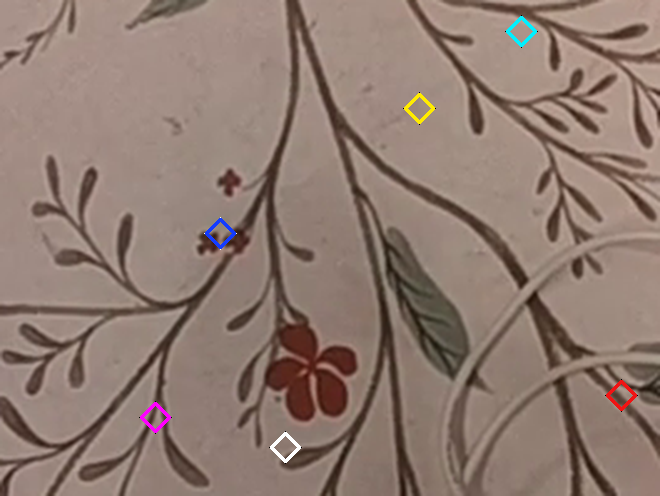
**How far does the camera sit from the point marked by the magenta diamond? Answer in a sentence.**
It's about 142 mm away.

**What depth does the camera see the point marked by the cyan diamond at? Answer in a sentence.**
The depth is 132 mm.

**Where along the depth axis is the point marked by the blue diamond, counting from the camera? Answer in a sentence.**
I'd say 140 mm.

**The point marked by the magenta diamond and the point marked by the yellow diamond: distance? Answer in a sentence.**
I get 68 mm.

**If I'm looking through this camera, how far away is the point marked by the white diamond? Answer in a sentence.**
It's 137 mm away.

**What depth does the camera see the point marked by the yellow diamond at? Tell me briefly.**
134 mm, roughly.

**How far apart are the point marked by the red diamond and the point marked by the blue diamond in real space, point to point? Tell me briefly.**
Around 70 mm.

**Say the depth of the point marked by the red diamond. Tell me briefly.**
Roughly 128 mm.

